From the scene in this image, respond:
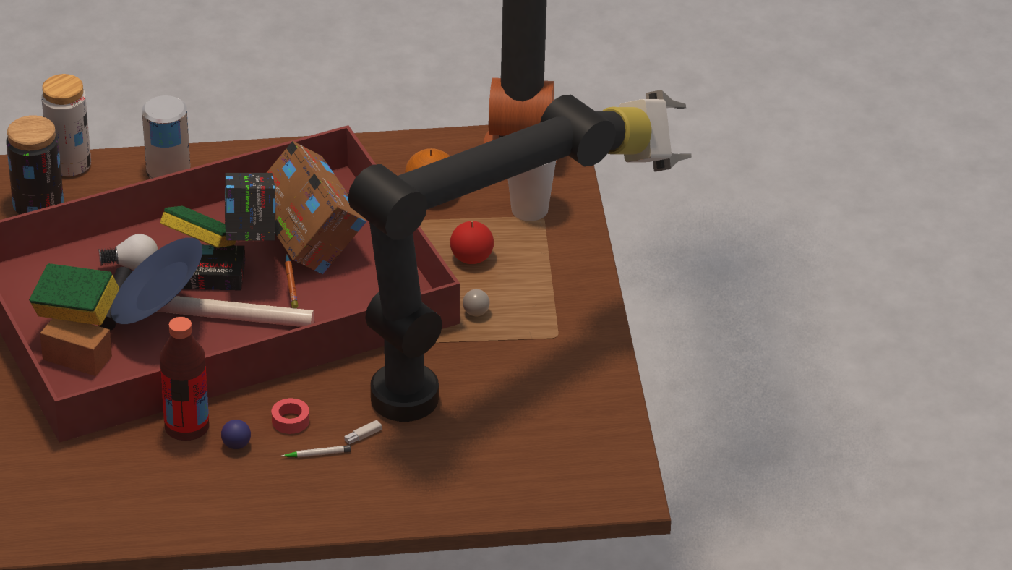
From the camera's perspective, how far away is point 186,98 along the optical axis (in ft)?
22.06

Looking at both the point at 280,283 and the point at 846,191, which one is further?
the point at 846,191

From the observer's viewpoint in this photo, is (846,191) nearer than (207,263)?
No

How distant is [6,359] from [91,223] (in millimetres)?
286

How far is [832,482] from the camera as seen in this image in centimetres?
590.9

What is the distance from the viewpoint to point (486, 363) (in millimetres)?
4826

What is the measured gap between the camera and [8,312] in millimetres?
4783

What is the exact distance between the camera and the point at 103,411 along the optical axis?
4.69 meters

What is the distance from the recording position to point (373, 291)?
493.6 centimetres

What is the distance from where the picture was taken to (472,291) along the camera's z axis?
488.6 centimetres

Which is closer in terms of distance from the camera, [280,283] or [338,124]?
[280,283]

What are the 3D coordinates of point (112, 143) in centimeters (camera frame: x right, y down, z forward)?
(-75.6, -27.1, 661.1)

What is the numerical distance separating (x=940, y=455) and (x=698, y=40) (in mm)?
1264

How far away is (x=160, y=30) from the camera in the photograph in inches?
271.39

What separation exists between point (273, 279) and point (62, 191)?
36.1 cm

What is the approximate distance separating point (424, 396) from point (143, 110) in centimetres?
68.3

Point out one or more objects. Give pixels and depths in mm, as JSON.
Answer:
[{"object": "bulb", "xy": [129, 252], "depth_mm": 4931}]

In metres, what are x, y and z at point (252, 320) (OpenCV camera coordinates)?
(-0.359, 0.051, 4.872)
